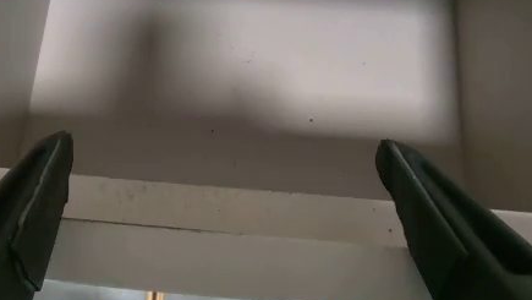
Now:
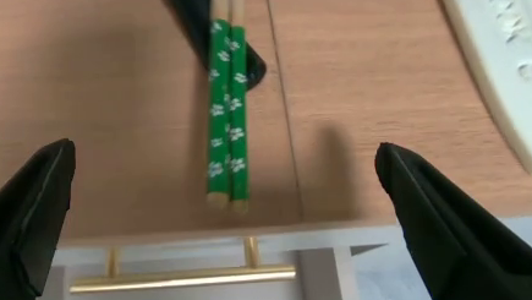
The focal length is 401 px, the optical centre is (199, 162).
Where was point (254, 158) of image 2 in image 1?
out of view
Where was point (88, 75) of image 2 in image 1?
out of view
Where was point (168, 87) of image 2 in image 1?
out of view
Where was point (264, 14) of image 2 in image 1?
out of view
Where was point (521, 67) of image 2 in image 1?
out of view
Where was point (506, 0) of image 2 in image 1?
out of view
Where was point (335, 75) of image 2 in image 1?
out of view
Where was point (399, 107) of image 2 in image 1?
out of view
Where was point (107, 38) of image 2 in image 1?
out of view
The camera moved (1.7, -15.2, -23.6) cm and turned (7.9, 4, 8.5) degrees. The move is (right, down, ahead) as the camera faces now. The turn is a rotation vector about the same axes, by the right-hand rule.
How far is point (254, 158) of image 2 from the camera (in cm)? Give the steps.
In image 1: out of view, so can't triangulate
Estimated depth ≈ 15.7 cm
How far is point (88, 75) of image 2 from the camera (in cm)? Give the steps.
In image 1: out of view, so can't triangulate
Estimated depth ≈ 17.1 cm
